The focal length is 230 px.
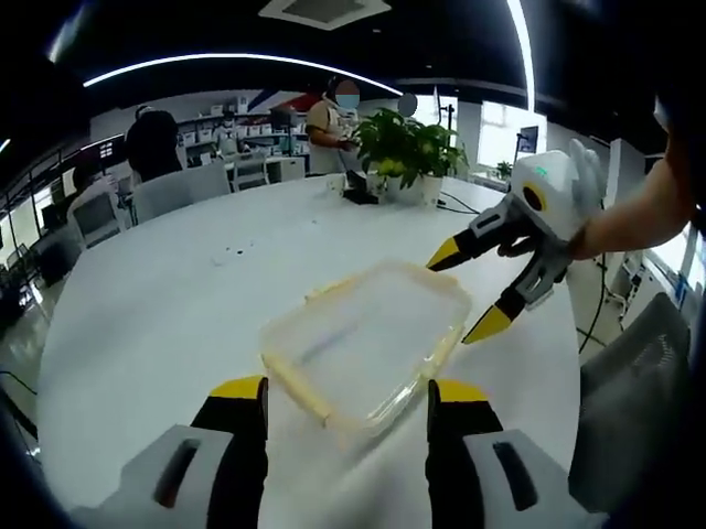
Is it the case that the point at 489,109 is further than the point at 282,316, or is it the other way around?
the point at 489,109

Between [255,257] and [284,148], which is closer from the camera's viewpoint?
[255,257]

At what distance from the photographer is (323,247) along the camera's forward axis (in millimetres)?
438

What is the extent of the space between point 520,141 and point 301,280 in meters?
3.353

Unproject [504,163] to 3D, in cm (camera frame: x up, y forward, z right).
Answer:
(213.2, 342.8, 302.3)

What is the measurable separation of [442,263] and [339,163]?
139.3 cm

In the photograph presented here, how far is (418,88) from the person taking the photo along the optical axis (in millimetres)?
4336

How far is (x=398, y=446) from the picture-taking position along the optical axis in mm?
145

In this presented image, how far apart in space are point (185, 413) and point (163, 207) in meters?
0.921

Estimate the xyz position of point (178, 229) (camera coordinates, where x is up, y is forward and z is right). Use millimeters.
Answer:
(124, 526, -487)

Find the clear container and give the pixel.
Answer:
[370,342]

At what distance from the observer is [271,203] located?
0.707 m

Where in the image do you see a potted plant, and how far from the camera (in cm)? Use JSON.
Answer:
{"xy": [408, 143], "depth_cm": 61.5}

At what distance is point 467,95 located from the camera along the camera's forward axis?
3889 millimetres

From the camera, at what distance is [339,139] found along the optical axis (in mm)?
1276

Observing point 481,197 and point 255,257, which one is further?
point 481,197

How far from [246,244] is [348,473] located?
431 millimetres

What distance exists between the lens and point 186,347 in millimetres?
212

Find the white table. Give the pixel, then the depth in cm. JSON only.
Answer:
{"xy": [166, 320], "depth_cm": 24.2}

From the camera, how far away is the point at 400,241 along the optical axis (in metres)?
0.476
